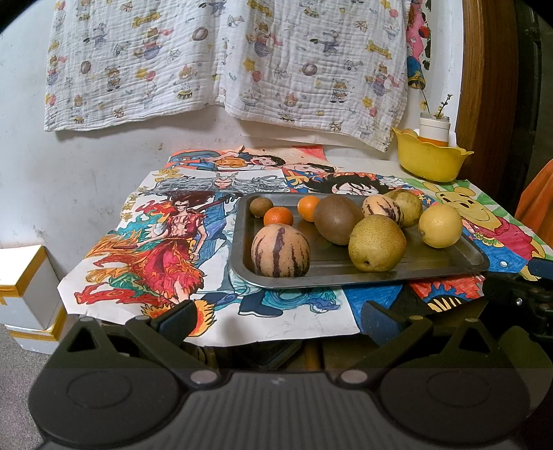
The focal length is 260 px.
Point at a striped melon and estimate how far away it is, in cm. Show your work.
Position in the image: (281, 252)
Endpoints: (251, 250), (309, 250)
Apparent size = 309 - 251 = 58 px
True size ~ 4.9 cm
Distance from the camera = focal length * true size / apparent size = 260 * 4.9 / 58 = 22.0 cm
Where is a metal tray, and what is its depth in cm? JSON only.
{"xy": [331, 268], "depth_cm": 24.4}
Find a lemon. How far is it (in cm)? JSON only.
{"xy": [440, 224], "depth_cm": 26.0}
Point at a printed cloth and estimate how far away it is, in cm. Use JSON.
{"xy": [315, 64], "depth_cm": 48.7}
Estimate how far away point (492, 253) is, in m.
0.252
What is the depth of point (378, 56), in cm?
47.3
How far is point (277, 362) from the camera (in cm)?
16.1
